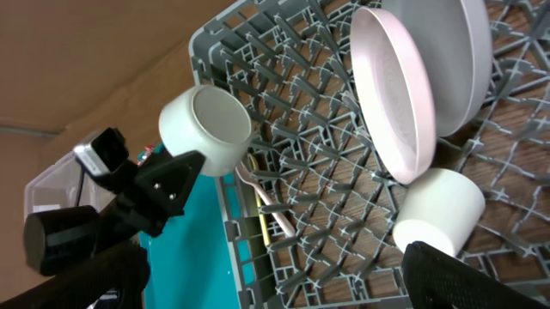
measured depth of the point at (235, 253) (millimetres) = 391
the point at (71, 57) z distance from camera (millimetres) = 627
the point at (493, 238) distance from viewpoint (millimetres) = 320
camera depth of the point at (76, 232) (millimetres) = 314
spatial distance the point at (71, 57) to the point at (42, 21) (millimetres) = 110
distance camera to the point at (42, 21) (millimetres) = 523
